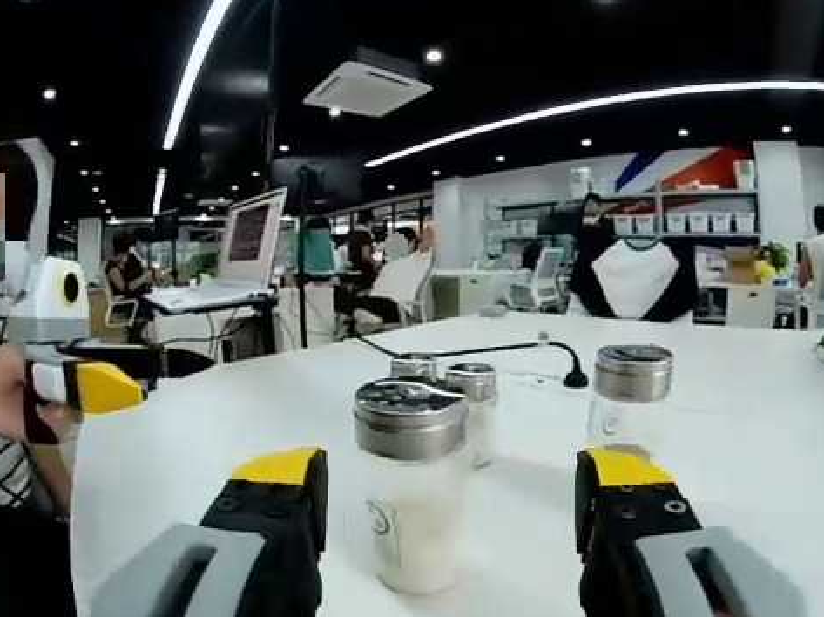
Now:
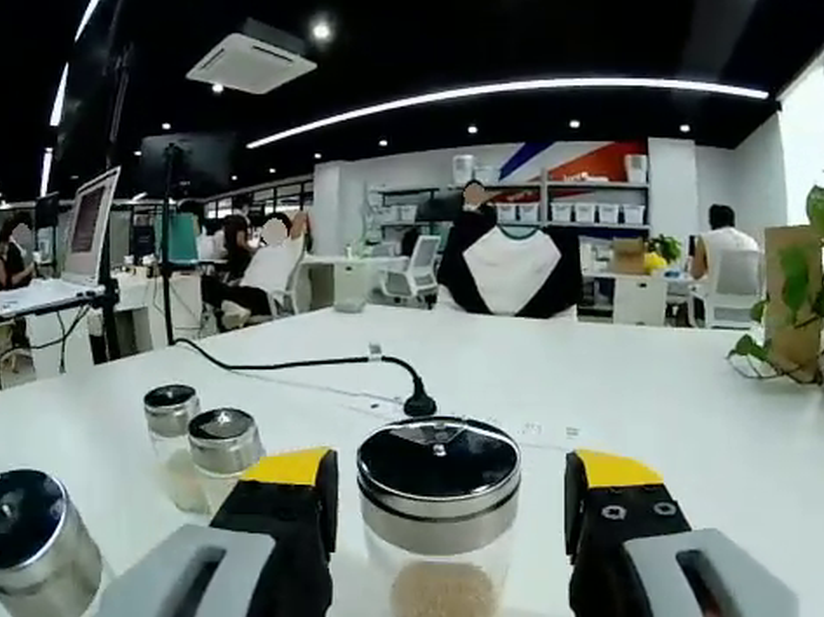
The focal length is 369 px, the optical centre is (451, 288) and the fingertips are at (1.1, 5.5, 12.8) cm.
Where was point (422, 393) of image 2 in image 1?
[579, 370]
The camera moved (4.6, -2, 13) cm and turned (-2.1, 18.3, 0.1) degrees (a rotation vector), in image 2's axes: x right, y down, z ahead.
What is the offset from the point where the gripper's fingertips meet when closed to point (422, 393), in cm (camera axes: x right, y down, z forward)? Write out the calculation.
Match in image 1: (579, 370)
Lens distortion: small
With the camera's turn undone = (579, 370) rotated by (2.1, -18.3, -0.1) degrees = (456, 352)
Parallax in y = 352 - 393 = -41 px
Pixels from centre = 352 - 288 = 64 px
Depth = (focal length * move down - pixels from centre * move ahead) / parallax = (369 * (-2) - 64 * 13) / (-41) = (-738 - 832) / (-41) = -1570 / (-41) = 38.3 cm
Right of the camera ≈ -3.1 cm
Down from the camera ≈ 11.2 cm
Offset = (right, down, depth) - fingertips = (-3.1, 11.2, 38.3) - (1.1, 5.5, 12.8) = (-4.2, 5.7, 25.5) cm
Between the fingers? no
